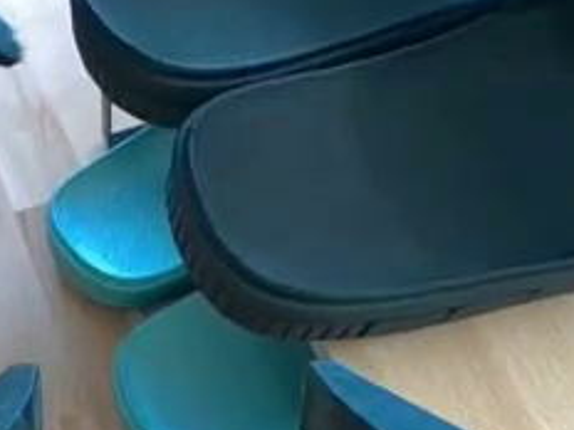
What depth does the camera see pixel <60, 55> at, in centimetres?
48.2 centimetres
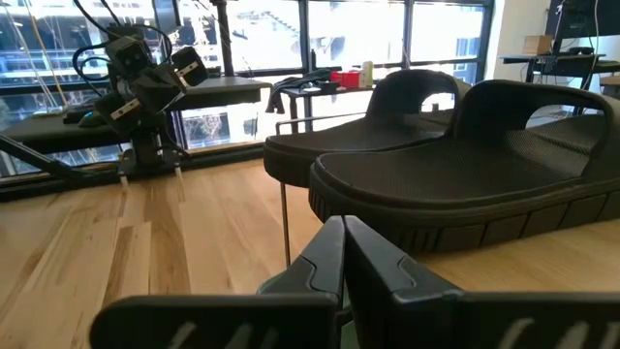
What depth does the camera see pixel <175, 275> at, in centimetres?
36.8 centimetres
